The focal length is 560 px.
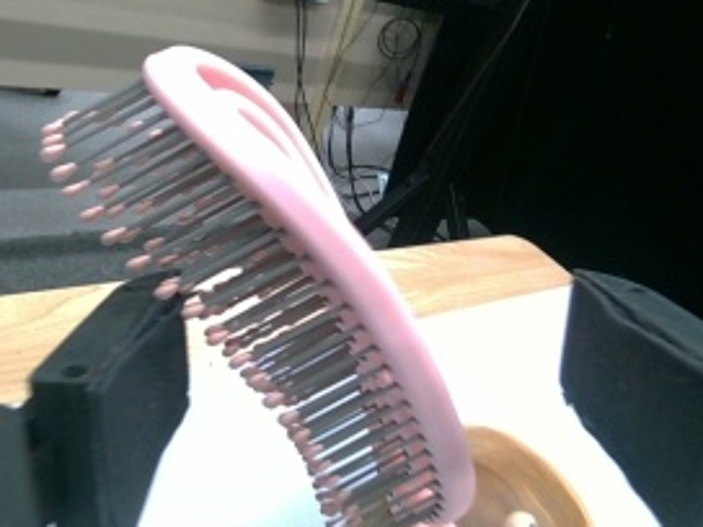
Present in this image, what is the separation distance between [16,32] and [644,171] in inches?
51.83

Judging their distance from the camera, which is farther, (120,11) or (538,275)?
(120,11)

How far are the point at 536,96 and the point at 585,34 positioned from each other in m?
0.167

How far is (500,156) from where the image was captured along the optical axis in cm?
149.4

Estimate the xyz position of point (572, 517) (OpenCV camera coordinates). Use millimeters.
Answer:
(75, 87, 195)

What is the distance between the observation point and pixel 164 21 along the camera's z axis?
120.4 centimetres

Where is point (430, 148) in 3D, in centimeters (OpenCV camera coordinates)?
(19.7, -29.1, 144.8)

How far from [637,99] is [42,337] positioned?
1.283 metres

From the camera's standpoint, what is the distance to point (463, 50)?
135.0 cm

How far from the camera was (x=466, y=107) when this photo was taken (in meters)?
1.357

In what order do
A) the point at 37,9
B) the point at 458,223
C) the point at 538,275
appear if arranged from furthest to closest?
the point at 458,223
the point at 37,9
the point at 538,275

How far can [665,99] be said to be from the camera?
3.906ft

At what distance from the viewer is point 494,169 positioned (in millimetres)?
1511

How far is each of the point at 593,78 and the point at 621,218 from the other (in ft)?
1.070

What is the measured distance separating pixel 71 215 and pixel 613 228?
128.8 centimetres

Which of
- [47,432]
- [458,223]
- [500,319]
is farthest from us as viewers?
[458,223]

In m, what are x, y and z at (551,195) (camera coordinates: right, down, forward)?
(0.490, -0.168, 1.419)

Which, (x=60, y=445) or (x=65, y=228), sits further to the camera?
(x=65, y=228)

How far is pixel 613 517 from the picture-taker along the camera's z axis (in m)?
0.300

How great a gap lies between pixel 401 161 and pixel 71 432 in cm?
153.5

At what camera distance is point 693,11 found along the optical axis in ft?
3.733

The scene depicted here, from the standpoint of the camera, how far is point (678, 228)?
3.884 feet

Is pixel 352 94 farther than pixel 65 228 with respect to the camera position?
Yes
